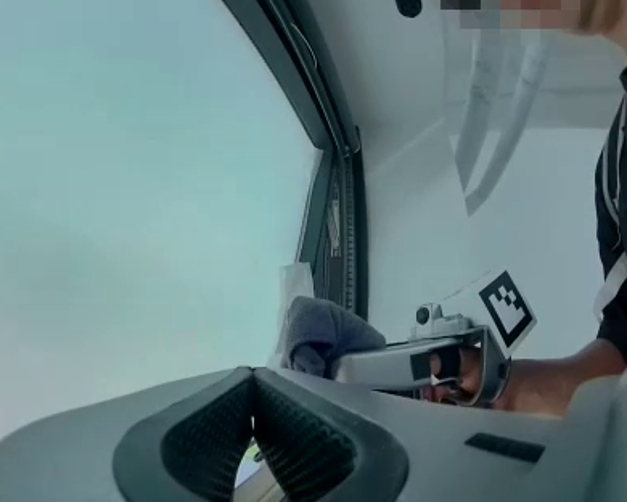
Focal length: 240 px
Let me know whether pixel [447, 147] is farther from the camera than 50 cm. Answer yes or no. yes
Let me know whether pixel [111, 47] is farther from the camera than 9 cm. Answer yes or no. yes
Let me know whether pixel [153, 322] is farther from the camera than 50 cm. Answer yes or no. no
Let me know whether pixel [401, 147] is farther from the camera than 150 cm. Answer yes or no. no
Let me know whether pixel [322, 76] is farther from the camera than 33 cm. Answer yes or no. yes
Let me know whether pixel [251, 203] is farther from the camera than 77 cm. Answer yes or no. no
